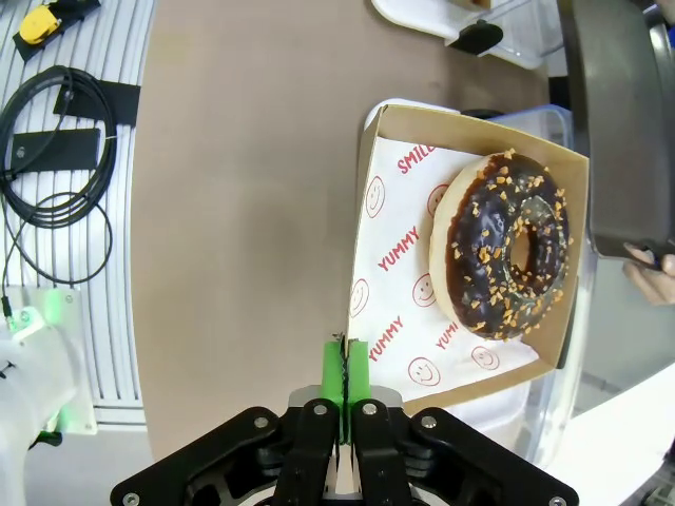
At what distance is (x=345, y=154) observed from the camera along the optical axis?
1.406ft

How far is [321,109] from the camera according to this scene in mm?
413

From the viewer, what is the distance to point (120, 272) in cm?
48.6

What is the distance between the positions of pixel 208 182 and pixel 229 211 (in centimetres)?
3.8

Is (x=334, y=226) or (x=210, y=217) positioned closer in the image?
(x=210, y=217)

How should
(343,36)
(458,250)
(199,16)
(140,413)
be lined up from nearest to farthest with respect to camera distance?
(458,250) → (199,16) → (343,36) → (140,413)

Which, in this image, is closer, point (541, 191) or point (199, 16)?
point (541, 191)

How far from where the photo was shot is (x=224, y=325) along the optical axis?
406mm

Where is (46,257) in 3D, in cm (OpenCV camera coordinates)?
(-42.6, -0.5, 44.5)

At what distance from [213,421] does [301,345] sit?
143 millimetres

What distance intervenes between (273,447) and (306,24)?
0.45 meters

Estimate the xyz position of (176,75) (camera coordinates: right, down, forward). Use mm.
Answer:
(-175, -202, 356)

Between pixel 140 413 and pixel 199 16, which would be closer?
pixel 199 16

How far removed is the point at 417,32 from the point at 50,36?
54.8cm

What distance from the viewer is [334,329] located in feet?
1.47

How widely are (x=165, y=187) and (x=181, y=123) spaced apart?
7.0cm

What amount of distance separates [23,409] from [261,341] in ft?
0.98

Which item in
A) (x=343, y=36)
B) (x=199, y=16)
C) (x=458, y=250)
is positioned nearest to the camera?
(x=458, y=250)

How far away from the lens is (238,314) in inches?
16.13

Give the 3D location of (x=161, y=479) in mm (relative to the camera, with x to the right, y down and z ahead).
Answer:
(-40, 50, 71)

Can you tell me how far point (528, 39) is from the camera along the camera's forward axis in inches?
19.57

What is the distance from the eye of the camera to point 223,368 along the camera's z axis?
0.41 m

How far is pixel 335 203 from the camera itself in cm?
43.2
